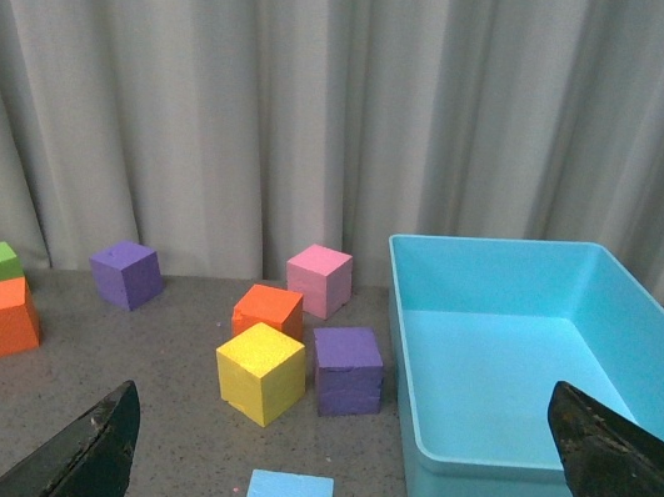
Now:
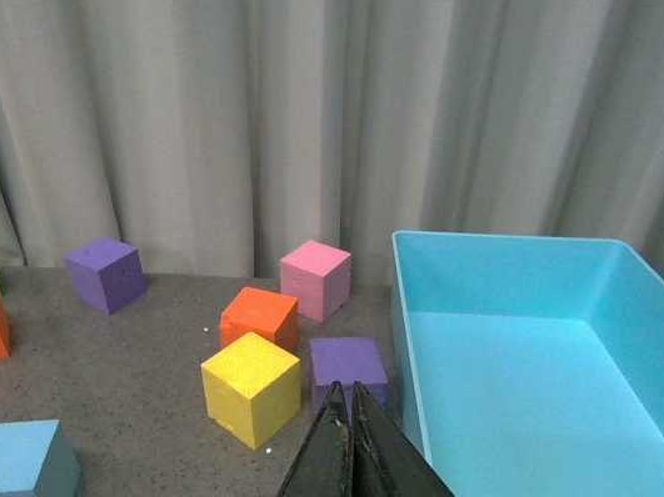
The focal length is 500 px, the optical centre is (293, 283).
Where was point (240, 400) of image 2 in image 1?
[251, 379]
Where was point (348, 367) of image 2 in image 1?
[348, 353]
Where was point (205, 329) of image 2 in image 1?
[218, 324]
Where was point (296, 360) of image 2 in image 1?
[302, 346]
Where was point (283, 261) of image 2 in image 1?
[289, 262]
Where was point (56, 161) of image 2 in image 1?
[84, 171]
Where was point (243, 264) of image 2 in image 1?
[252, 266]
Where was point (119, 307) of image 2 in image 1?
[139, 305]
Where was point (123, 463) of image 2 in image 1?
[145, 437]
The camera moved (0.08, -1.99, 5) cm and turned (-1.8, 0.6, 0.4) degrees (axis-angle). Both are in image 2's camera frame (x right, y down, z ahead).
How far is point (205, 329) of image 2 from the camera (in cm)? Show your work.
Match in image 1: (218, 324)
Lens distortion: small
Corrected for the turn = (218, 324) rotated by (1.8, -0.6, -0.4) degrees = (213, 309)
Disparity in y = 309 - 329 = -20 px
Pixels from centre = 309 - 283 = 26 px
Depth = (focal length · move down - pixels from centre · move ahead) / disparity = (500 · (-1.99) - 26 · 5) / (-20) = (-995 - 130) / (-20) = -1125 / (-20) = 56.2 cm
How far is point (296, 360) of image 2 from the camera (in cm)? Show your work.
Match in image 1: (302, 346)
Lens distortion: small
Corrected for the turn = (302, 346) rotated by (1.8, -0.6, -0.4) degrees = (297, 330)
Disparity in y = 330 - 360 = -30 px
Pixels from centre = 330 - 283 = 47 px
Depth = (focal length · move down - pixels from centre · move ahead) / disparity = (500 · (-1.99) - 47 · 5) / (-30) = (-995 - 235) / (-30) = -1230 / (-30) = 41.0 cm
